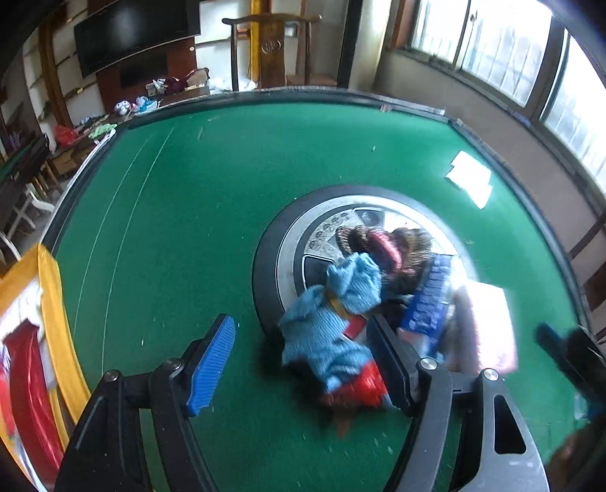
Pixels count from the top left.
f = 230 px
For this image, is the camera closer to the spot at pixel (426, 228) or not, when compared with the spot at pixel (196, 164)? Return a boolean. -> true
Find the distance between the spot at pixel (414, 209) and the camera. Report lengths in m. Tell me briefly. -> Roughly 0.240 m.
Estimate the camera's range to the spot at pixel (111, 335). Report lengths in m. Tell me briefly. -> Roughly 0.140 m from the viewpoint.
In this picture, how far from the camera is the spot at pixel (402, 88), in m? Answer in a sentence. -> It's about 1.356 m away.
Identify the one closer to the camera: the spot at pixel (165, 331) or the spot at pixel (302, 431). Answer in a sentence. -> The closer one is the spot at pixel (302, 431).
